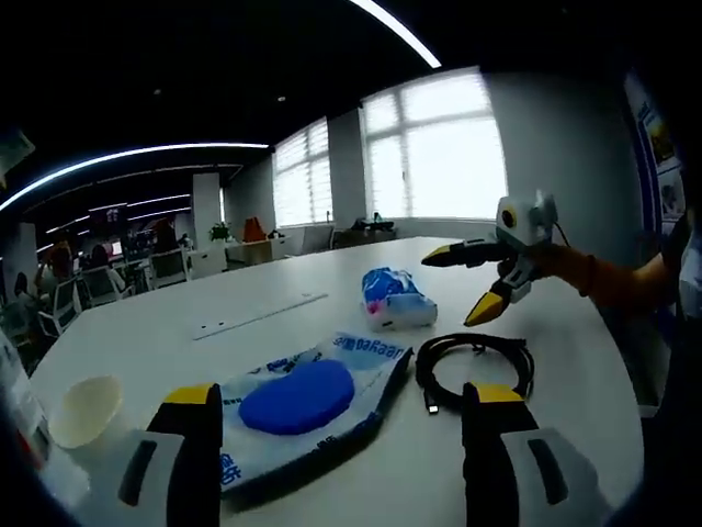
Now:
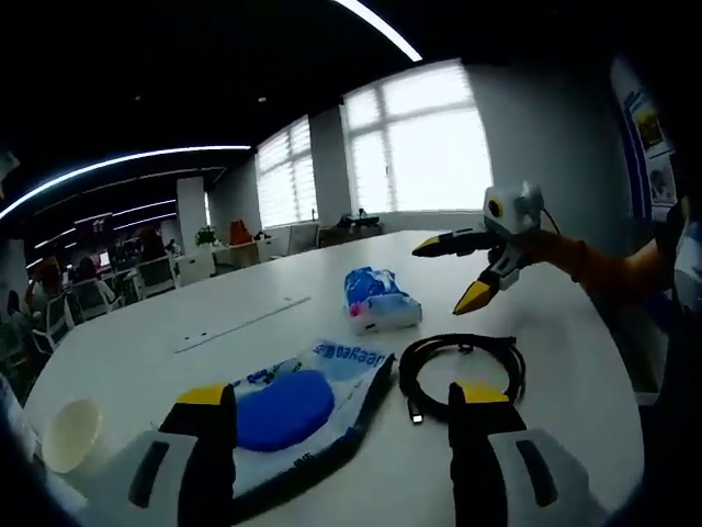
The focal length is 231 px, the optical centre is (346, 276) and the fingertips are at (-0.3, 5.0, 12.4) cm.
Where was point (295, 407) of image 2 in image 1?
[317, 393]
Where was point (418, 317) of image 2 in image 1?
[433, 317]
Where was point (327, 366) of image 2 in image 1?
[347, 357]
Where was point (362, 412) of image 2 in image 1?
[382, 399]
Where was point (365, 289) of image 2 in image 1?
[383, 288]
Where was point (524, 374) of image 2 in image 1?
[533, 373]
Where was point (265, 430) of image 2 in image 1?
[286, 415]
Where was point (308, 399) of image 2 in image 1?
[329, 386]
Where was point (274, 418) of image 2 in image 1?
[296, 403]
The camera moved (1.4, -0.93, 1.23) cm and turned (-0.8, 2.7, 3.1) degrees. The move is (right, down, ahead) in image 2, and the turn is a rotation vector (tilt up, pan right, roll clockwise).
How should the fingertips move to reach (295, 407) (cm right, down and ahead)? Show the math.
Same point in image 1: (317, 393)
Lens distortion: too large to triangulate
Estimated depth ≈ 16.2 cm
Right of the camera ≈ -4.1 cm
Down from the camera ≈ 10.6 cm
Offset = (right, down, depth) - fingertips = (-4.1, 10.6, 16.2) - (-0.3, 5.0, 12.4) = (-3.8, 5.6, 3.8) cm
Between the fingers? no
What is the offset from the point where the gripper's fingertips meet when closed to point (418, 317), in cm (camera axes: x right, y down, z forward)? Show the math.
Same point in image 1: (433, 317)
Lens distortion: small
With the camera's turn undone = (433, 317) rotated by (0.8, -2.7, -3.1) degrees = (423, 309)
Disparity in y = 309 - 317 = -8 px, too small to triangulate
Estimated depth ≈ 31.4 cm
Right of the camera ≈ 10.3 cm
Down from the camera ≈ 5.9 cm
Offset = (right, down, depth) - fingertips = (10.3, 5.9, 31.4) - (-0.3, 5.0, 12.4) = (10.6, 0.9, 19.0) cm
Between the fingers? no
